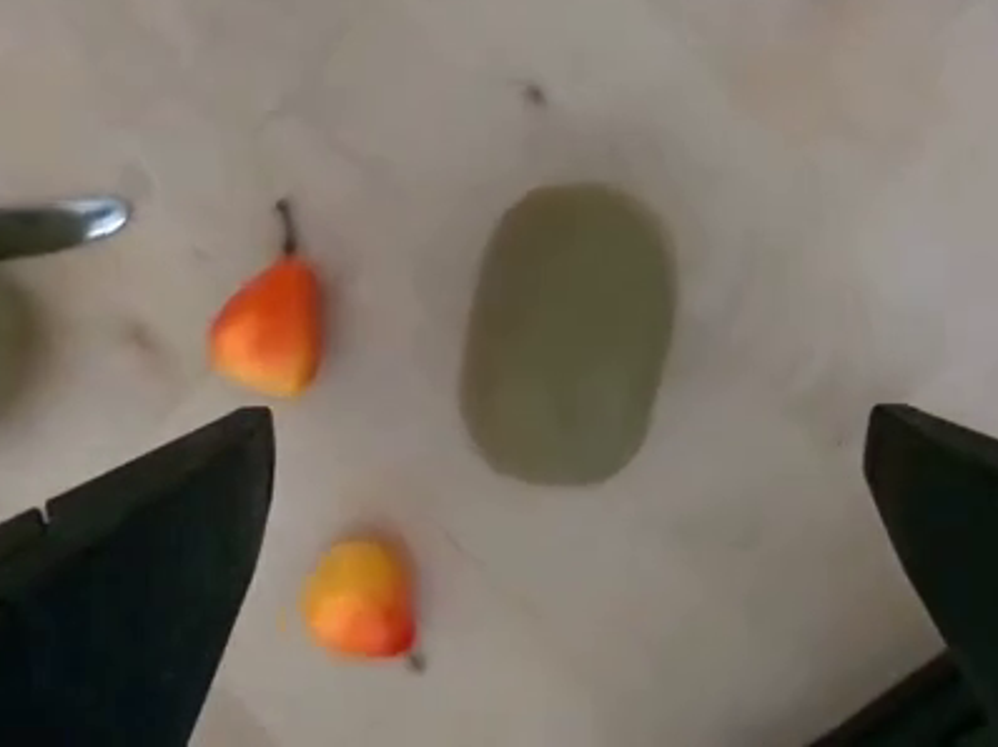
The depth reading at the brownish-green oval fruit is 6.8 inches.
